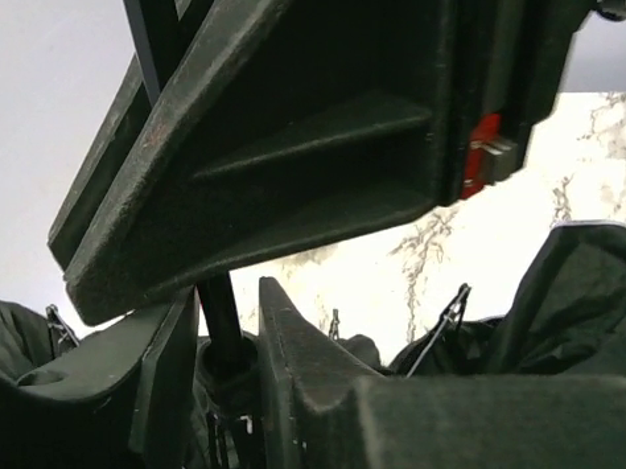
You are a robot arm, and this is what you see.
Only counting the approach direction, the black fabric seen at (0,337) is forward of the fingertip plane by 74mm.
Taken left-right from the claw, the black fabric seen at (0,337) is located 150mm left.
